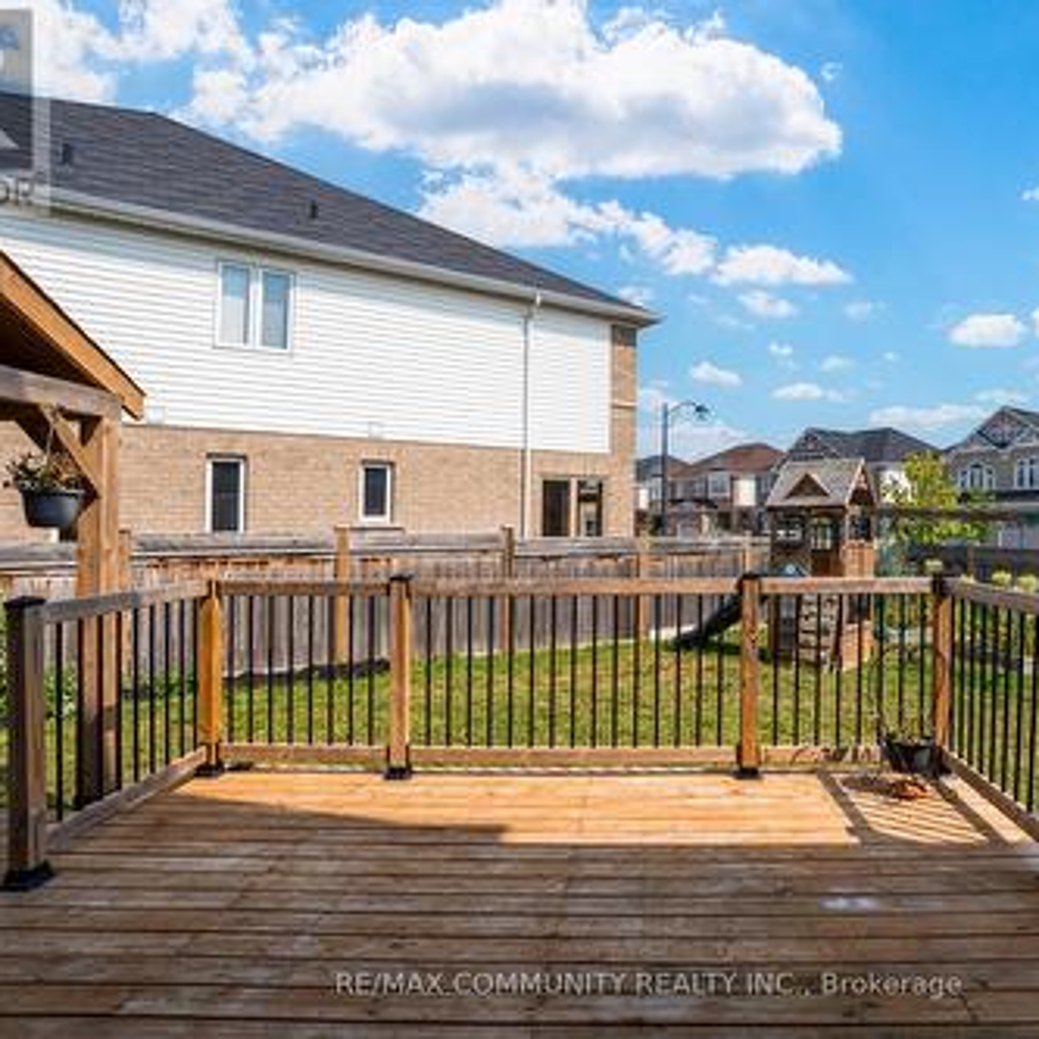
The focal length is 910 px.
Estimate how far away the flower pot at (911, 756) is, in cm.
519.9
